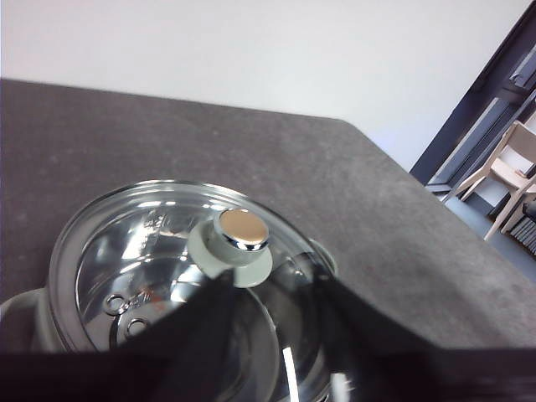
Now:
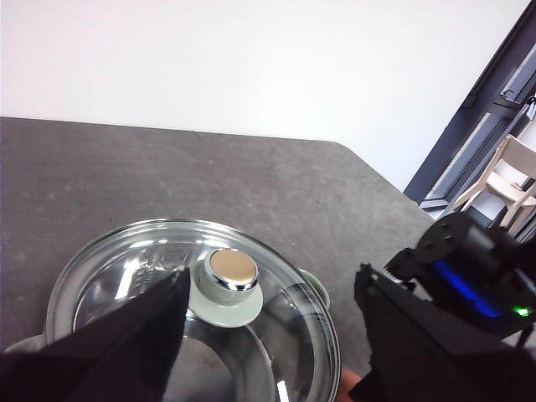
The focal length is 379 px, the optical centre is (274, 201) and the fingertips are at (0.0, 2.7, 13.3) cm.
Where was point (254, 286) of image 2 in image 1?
[263, 248]
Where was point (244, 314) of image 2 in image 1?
[252, 276]
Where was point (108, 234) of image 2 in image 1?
[112, 192]
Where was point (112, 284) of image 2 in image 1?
[118, 244]
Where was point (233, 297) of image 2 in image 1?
[242, 257]
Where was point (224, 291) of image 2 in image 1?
[233, 250]
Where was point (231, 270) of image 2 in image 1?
[241, 230]
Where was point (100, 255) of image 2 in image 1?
[105, 213]
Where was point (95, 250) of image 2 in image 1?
[99, 207]
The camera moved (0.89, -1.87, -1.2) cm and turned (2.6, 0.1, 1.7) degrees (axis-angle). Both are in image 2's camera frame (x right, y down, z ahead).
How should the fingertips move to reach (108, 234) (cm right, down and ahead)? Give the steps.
Same point in image 1: (112, 192)
Lens distortion: small
Without the rotation = (112, 192) rotated by (-2.6, -0.1, -1.7) degrees = (111, 214)
Shift in y = 214 - 234 = -20 px
Pixels from centre = 214 - 201 = 13 px
Depth = (focal length · move down - pixels from centre · move ahead) / shift = (379 · (-1.87) - 13 · (-1.2)) / (-20) = (-708.73 - (-15.6)) / (-20) = -693.13 / (-20) = 34.7 cm
Right of the camera ≈ -15.0 cm
Down from the camera ≈ 3.0 cm
From the fingertips = (right, down, depth) - fingertips = (-15.0, 3.0, 34.7) - (0.0, 2.7, 13.3) = (-15.0, 0.3, 21.4) cm
Between the fingers? no
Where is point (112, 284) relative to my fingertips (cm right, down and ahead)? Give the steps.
Same point in image 1: (118, 244)
Lens distortion: small
Without the rotation = (118, 244) rotated by (-2.6, -0.1, -1.7) degrees = (118, 266)
Shift in y = 266 - 284 = -18 px
Pixels from centre = 266 - 201 = 65 px
Depth = (focal length · move down - pixels from centre · move ahead) / shift = (379 · (-1.87) - 65 · (-1.2)) / (-18) = (-708.73 - (-78)) / (-18) = -630.73 / (-18) = 35.0 cm
Right of the camera = (x - centre x) · depth / focal length = (112 - 274) · 35.0 / 379 = -15.0 cm
Down from the camera = (y - centre y) · depth / focal length = (284 - 201) · 35.0 / 379 = 7.7 cm
From the fingertips = (right, down, depth) - fingertips = (-15.0, 7.7, 35.0) - (0.0, 2.7, 13.3) = (-15.0, 5.0, 21.7) cm
Between the fingers? no
